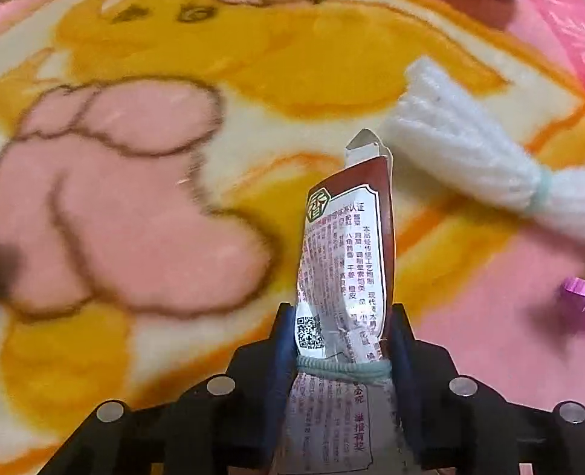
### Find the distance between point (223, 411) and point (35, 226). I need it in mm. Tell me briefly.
Going straight from point (223, 411) to point (35, 226) covers 138 mm.

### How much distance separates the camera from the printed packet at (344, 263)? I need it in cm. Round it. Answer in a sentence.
In this image, the depth of the printed packet at (344, 263) is roughly 11 cm.

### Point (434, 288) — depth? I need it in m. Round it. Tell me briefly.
The depth of point (434, 288) is 0.13 m.

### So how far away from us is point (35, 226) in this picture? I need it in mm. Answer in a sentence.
Relative to the camera, point (35, 226) sits at a depth of 148 mm.

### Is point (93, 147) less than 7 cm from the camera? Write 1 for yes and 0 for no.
0

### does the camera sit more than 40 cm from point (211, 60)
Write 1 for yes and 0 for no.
0

